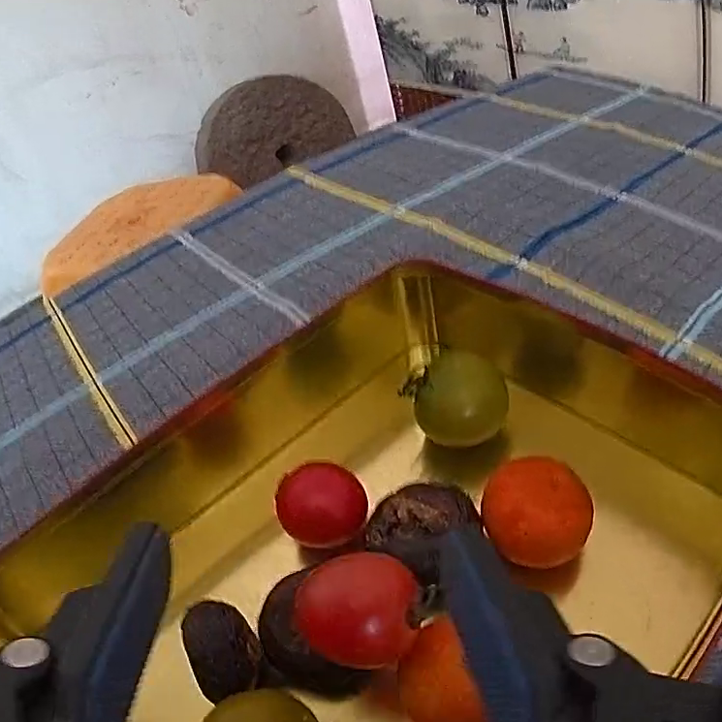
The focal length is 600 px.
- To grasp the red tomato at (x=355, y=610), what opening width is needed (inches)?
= 1.3
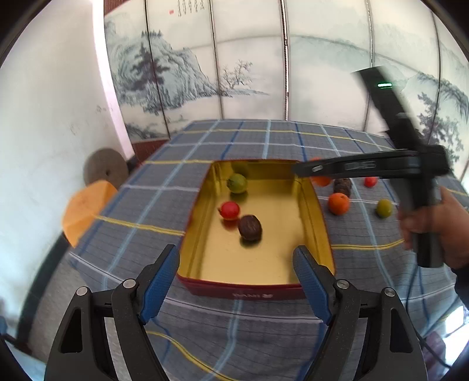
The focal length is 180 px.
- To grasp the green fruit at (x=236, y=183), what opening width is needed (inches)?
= 1.4
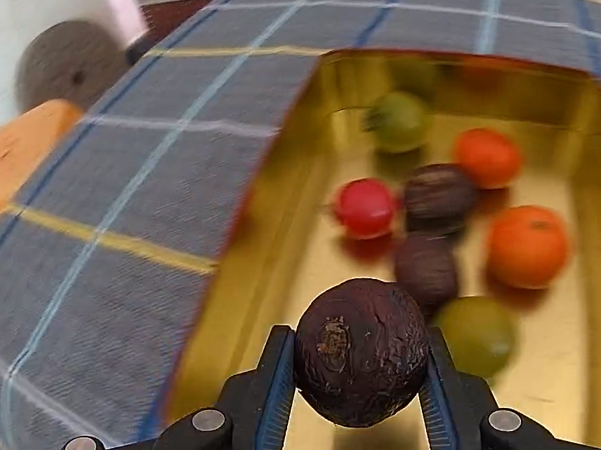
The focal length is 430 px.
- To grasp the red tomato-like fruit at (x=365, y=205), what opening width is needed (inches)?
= 1.2
